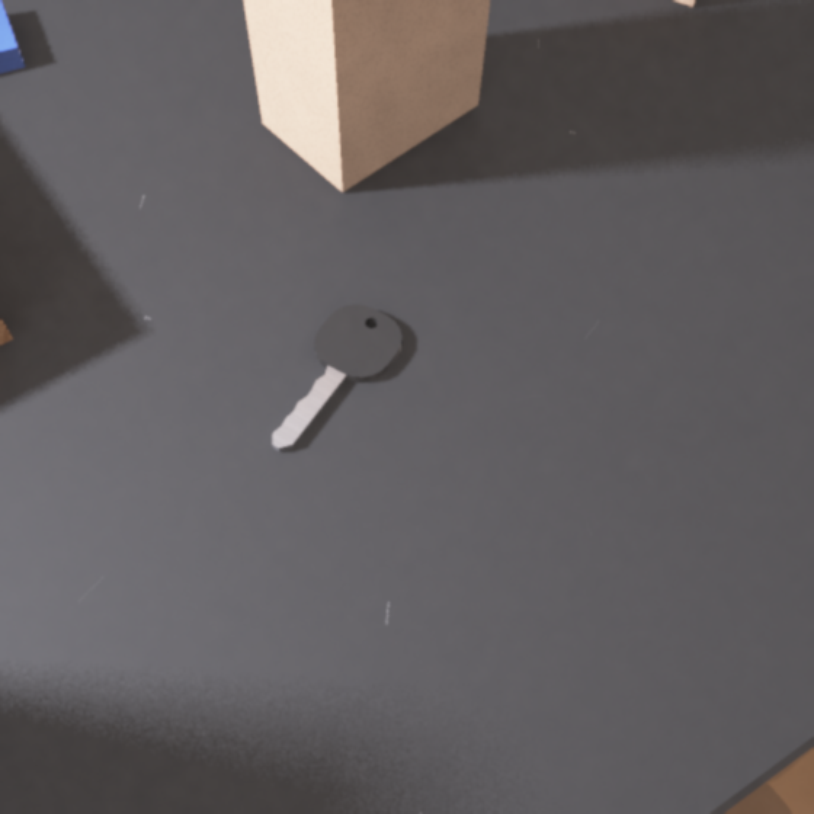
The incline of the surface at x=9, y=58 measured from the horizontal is 90°.
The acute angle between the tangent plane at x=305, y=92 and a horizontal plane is 90°.
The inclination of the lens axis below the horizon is 60°.
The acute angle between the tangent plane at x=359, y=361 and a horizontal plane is 0°.
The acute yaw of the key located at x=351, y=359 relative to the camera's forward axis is 29°.
